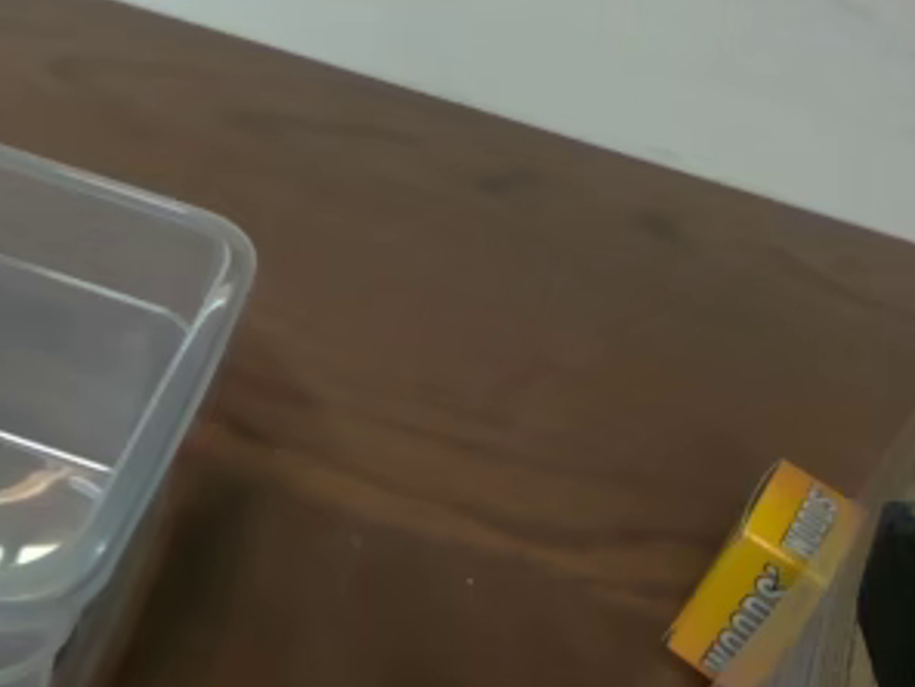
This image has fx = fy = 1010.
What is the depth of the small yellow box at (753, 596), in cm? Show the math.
Real size ≈ 6.9 cm
Opposite edges: (703, 676), (825, 482)
Size in the image = √((825 − 703)² + (676 − 482)²) = 229 px
Distance from the camera = focal length × real size ÷ size in the image = 1010 × 6.9 ÷ 229 = 30.4 cm
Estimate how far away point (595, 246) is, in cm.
51.4
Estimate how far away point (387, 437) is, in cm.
36.1
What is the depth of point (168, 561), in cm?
29.5
